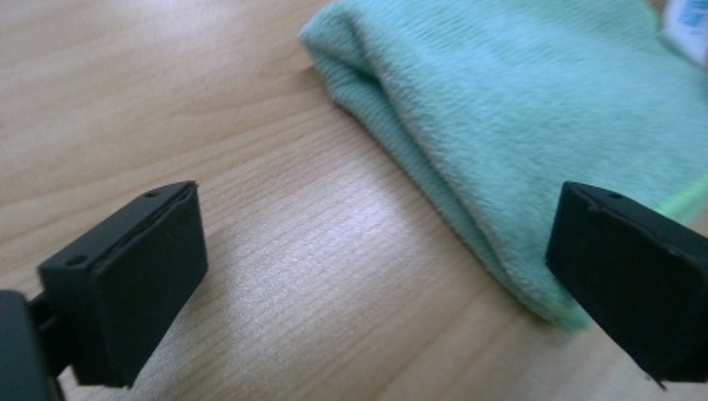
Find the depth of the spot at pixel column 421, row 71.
about 9.9 cm
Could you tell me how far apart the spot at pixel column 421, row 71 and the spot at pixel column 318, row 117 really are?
about 4.2 cm
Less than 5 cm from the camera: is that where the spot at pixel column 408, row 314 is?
no
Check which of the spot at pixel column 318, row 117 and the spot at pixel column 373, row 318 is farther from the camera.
the spot at pixel column 318, row 117
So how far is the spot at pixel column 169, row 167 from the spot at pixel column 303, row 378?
about 7.5 cm
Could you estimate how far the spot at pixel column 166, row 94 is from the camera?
about 12.5 cm
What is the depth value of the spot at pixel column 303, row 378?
about 9.3 cm
